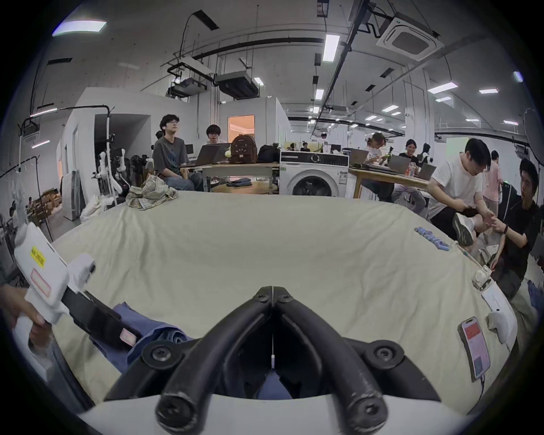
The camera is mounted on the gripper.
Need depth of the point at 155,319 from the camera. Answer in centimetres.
20.0 centimetres
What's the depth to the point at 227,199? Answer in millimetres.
895 millimetres
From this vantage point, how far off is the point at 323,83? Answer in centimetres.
538.8 centimetres
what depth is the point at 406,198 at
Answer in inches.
74.7 inches
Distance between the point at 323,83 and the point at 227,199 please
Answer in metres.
7.921 metres
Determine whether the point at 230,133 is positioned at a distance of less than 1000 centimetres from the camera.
yes
